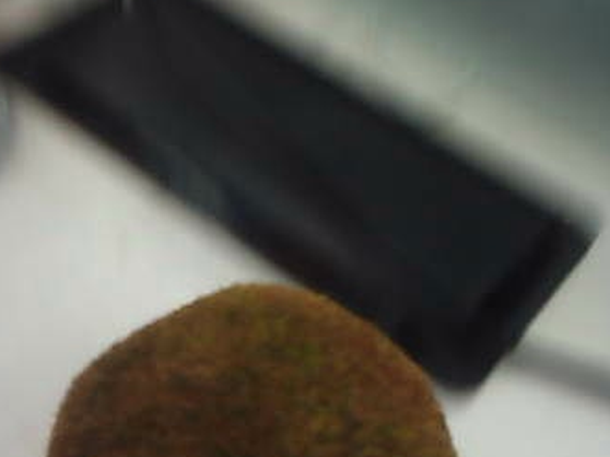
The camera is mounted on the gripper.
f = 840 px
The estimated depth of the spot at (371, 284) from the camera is 0.32 m.
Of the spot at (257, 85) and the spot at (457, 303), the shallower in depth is the spot at (457, 303).
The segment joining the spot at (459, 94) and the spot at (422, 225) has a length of 0.09 m.
